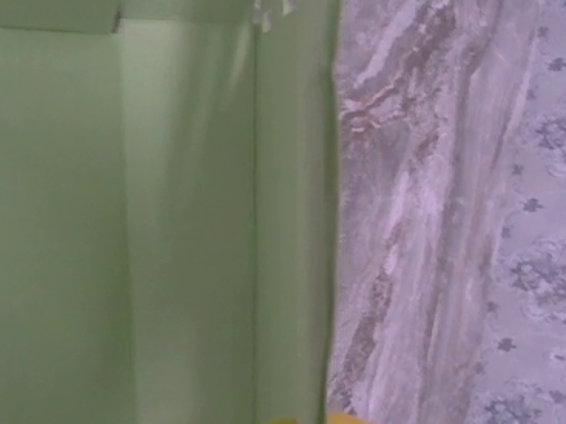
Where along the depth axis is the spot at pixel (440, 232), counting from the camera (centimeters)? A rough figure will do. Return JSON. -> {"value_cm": 37}
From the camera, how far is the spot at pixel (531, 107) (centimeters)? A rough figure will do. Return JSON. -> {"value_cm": 49}
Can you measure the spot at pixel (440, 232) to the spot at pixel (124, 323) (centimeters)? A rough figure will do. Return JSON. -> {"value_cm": 25}
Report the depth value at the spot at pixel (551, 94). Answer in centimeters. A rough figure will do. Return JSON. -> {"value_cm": 48}
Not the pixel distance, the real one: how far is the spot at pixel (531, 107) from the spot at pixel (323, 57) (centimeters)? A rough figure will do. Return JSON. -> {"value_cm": 45}
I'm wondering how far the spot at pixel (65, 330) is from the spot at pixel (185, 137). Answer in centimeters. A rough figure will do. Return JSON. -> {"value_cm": 6}
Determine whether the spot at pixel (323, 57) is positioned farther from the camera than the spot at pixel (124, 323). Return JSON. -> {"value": false}
